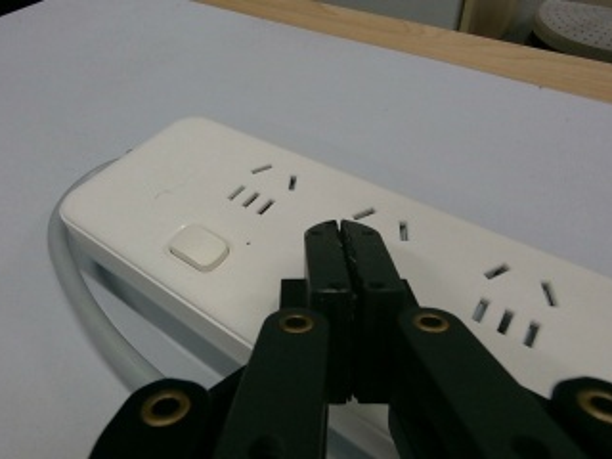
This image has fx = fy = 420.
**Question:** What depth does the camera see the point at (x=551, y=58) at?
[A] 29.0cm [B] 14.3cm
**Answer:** [A] 29.0cm

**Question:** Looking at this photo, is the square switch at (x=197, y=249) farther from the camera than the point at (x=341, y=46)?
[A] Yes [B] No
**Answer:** [B] No

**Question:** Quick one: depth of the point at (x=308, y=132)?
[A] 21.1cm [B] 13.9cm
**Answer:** [A] 21.1cm

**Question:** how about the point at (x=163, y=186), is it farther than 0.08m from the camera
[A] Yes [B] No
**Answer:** [A] Yes

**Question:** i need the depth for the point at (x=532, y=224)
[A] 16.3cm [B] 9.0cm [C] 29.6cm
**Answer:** [A] 16.3cm

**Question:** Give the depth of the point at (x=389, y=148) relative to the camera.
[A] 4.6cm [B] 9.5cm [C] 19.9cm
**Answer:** [C] 19.9cm

